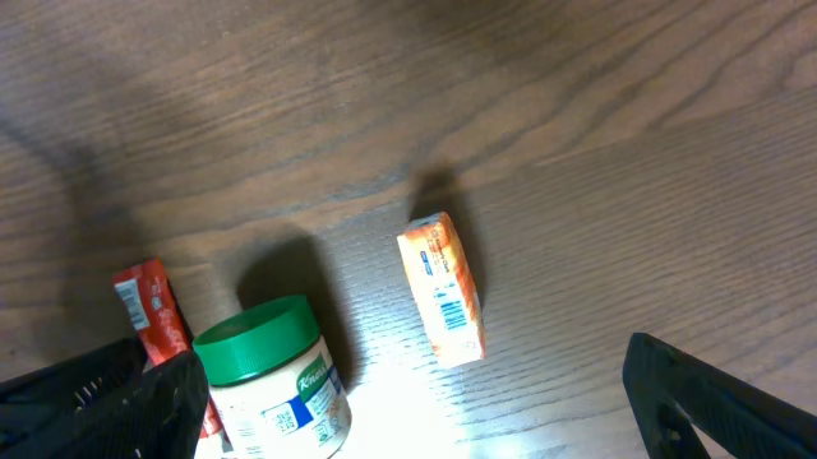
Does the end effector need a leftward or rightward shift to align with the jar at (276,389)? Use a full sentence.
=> Compared with the jaws, the jar at (276,389) is off to the left.
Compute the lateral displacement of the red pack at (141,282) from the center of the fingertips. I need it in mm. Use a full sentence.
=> To line the gripper up with the red pack at (141,282), it needs to move 170 millimetres to the left.
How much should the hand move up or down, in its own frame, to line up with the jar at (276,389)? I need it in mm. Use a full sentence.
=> The up/down move of the end effector in its own frame that lines it up with the jar at (276,389) is 90 millimetres down.
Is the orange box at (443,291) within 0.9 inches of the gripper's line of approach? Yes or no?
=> No
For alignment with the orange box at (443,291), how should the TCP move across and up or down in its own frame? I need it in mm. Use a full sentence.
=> In the gripper's own frame, pointing the fingers straight at the orange box at (443,291) calls for a shift of 19 millimetres to the right and 43 millimetres down.
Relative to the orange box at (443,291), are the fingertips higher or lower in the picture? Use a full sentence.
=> The fingertips are lower in the picture.
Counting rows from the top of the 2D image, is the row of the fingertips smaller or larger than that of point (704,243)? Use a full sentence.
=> The row number is larger for the fingertips.
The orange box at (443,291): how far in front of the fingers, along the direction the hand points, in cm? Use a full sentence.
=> Along where the gripper points, the separation between its tips and the orange box at (443,291) is 10.3 centimetres.
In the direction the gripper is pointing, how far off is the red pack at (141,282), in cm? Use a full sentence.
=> The gripper's remaining advance to be level with the red pack at (141,282) is 15.2 centimetres.
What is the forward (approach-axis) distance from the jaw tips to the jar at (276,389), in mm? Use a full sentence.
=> Along the gripper's pointing direction, the jar at (276,389) lies ahead of the fingertips by 83 millimetres.
